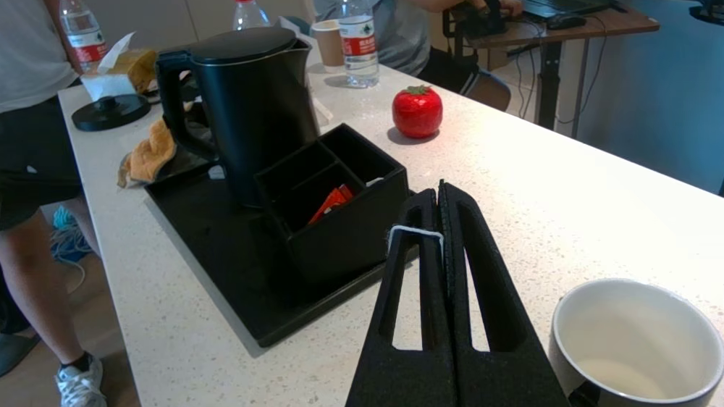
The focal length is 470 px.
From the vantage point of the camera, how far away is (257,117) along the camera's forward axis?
545 millimetres

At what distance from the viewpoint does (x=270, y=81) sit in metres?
0.528

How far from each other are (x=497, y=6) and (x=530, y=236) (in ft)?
3.338

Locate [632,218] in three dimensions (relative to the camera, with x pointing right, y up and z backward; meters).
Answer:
(0.291, -0.016, -0.477)

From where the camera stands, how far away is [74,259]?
210.6cm

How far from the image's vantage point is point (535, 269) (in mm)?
442

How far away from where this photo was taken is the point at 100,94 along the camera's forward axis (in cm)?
99.5

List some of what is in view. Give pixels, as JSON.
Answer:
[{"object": "string", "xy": [415, 231]}]

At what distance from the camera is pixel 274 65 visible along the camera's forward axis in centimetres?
52.2

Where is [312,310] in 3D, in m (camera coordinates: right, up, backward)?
(-0.045, -0.097, -0.426)

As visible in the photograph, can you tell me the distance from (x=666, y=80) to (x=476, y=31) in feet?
2.319

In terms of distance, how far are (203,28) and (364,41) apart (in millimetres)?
1443

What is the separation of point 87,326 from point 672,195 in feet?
6.256

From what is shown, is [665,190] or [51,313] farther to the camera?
[51,313]

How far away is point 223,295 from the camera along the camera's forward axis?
0.471 metres

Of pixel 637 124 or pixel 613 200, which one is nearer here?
pixel 613 200

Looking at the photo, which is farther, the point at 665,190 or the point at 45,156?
the point at 45,156

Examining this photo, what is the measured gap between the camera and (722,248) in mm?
419
